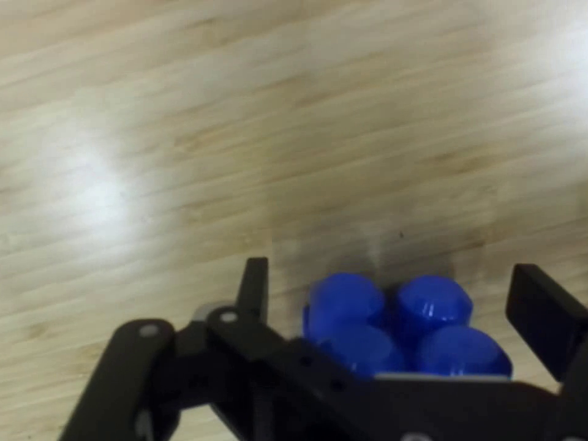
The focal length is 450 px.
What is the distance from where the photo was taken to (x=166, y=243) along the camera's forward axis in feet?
0.564

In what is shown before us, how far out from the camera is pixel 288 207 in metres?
0.165

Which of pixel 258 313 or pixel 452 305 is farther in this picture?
pixel 452 305

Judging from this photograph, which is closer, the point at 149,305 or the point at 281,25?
the point at 281,25

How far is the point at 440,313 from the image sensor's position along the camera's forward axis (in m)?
0.150

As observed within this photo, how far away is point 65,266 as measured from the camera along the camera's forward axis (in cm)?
17.6

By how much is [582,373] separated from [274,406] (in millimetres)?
63

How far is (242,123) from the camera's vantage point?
15.2 centimetres

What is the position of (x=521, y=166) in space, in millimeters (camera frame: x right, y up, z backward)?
(81, 19, -157)

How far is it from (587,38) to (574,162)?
4.1 cm

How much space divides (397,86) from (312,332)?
88 mm

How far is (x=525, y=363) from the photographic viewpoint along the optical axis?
195 mm

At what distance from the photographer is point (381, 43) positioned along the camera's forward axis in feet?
0.463

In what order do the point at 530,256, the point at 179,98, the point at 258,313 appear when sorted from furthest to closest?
the point at 530,256 > the point at 179,98 > the point at 258,313

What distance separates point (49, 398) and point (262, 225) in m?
0.129

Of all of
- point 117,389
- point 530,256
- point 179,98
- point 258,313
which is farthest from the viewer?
point 530,256

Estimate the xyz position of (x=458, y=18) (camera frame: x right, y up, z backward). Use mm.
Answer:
(51, 63, -138)

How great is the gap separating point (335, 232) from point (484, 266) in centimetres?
6.1

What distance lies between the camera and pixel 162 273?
0.581ft

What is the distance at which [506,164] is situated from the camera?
0.515 ft

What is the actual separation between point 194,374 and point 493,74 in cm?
12.8

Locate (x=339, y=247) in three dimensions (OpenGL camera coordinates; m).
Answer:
(0.017, -0.010, -0.172)

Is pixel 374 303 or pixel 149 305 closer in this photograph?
pixel 374 303
